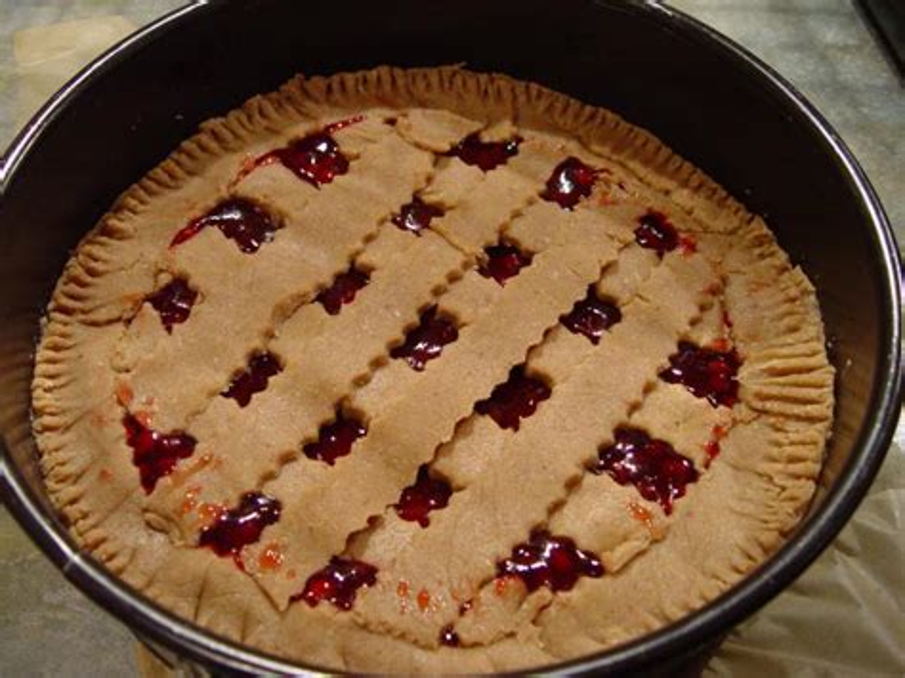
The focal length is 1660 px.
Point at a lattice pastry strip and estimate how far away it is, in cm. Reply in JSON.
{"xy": [426, 407], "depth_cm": 53.0}
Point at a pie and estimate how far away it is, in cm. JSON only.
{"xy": [428, 377], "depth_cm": 53.7}
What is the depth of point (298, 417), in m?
0.529
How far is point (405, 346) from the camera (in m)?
0.551
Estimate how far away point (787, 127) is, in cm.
56.7
